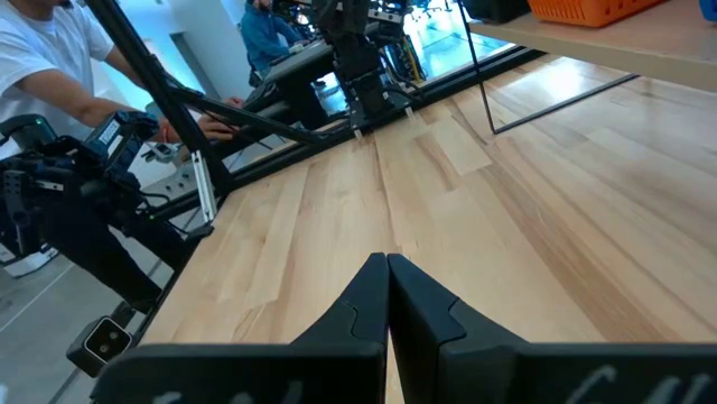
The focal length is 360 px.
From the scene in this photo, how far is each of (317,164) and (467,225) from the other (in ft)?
1.318

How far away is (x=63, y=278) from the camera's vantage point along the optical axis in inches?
135.13

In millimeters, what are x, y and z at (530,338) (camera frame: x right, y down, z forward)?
(115, 88, 239)

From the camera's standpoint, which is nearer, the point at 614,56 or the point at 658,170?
the point at 614,56

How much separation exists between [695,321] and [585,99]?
35.1 cm

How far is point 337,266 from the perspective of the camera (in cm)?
39.8

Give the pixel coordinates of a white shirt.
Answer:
[44,64]

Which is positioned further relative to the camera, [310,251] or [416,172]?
[416,172]

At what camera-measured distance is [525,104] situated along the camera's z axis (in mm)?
529

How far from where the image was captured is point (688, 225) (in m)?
0.258

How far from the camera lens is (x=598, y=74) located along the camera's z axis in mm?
511

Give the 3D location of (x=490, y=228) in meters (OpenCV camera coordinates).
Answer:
(0.127, 0.022, 0.344)

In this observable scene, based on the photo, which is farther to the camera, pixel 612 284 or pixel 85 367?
pixel 85 367

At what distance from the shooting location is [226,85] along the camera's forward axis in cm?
471.3

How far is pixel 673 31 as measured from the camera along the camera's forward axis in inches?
6.94

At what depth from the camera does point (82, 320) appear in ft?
8.128

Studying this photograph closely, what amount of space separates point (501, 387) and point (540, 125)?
1.625 feet

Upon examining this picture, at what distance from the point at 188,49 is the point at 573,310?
526.3 centimetres
